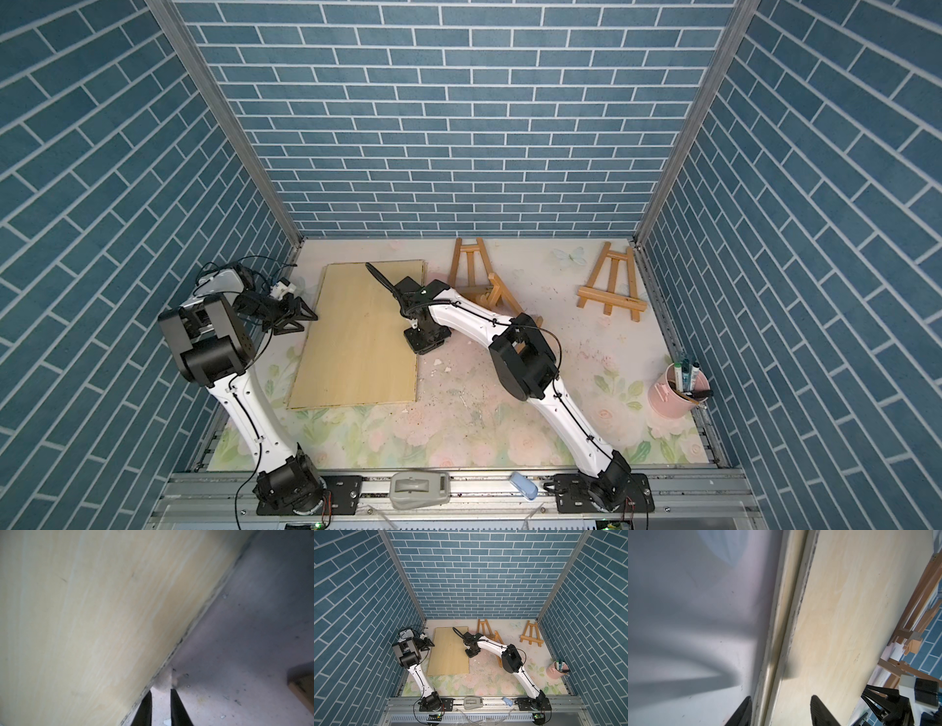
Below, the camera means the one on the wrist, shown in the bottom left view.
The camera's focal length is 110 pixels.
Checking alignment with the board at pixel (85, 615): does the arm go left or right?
Left
